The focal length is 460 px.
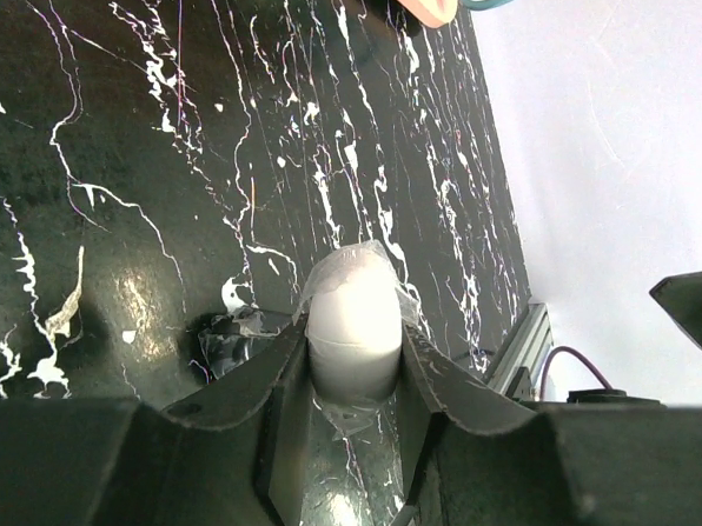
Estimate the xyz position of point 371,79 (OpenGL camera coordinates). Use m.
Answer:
(0.017, 0.153, -0.384)

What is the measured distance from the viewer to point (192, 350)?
0.208 meters

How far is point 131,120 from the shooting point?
199 millimetres

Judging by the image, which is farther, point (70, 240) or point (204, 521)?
point (70, 240)

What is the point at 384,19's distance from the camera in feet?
1.383

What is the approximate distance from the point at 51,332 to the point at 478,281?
0.447 m

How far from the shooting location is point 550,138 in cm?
70.5

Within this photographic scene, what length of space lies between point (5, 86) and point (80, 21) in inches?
1.79

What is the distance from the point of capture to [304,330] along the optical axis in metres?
0.123

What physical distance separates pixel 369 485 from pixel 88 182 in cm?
24.6

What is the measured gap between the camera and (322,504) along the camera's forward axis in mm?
263

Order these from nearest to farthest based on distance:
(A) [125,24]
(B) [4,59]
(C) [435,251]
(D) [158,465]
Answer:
(D) [158,465] < (B) [4,59] < (A) [125,24] < (C) [435,251]

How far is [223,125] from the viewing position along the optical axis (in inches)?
9.51

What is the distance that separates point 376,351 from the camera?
0.108m

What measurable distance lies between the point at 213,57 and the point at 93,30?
6.4 centimetres

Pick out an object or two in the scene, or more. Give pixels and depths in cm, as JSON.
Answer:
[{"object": "charging case", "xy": [353, 298], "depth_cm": 11.2}]

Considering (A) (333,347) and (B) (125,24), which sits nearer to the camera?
(A) (333,347)

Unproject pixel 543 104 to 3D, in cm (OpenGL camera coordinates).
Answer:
(29.5, 24.4, -69.6)
